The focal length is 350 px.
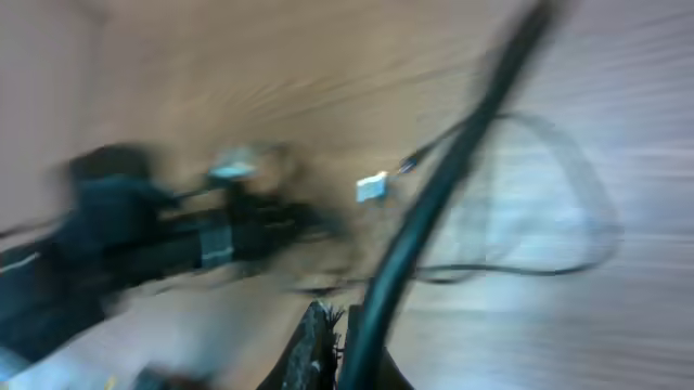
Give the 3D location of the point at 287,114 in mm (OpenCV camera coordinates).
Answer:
(-85, -120, 535)

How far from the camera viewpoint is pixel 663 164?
0.303 m

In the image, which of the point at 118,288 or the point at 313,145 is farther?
the point at 313,145

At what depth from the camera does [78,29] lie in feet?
2.818

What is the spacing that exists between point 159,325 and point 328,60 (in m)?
0.535

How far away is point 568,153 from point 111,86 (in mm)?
961

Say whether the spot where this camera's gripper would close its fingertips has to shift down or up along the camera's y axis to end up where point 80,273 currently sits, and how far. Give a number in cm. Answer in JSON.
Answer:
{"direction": "down", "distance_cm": 2.7}

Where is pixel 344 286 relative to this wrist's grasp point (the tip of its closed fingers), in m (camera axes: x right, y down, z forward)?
(0.001, 0.083, 0.348)

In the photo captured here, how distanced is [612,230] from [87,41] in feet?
3.707

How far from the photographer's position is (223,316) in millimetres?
542

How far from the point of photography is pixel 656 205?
0.988ft

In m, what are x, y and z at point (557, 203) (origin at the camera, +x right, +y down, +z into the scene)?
(0.207, 0.010, 0.338)

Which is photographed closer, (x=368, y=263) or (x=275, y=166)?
(x=368, y=263)

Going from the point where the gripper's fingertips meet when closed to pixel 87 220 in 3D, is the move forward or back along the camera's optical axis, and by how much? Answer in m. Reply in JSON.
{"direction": "forward", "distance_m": 0.174}

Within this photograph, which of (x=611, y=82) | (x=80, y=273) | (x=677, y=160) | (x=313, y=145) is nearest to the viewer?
(x=80, y=273)

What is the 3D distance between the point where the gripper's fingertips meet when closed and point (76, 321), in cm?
26.6

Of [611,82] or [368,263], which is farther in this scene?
[368,263]

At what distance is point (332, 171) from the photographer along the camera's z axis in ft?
1.569

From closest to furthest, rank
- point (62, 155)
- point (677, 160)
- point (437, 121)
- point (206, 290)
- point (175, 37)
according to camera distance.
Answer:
point (677, 160) → point (437, 121) → point (206, 290) → point (175, 37) → point (62, 155)

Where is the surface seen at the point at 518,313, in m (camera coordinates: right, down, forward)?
(0.171, 0.118, 0.342)

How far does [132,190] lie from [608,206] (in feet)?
1.334

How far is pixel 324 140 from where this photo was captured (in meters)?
0.493

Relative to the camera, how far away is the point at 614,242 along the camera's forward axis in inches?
12.28

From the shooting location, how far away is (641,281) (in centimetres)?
29.9

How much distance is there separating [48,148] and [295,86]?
0.682 m

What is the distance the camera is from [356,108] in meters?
0.473

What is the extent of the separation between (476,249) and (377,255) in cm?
11.4
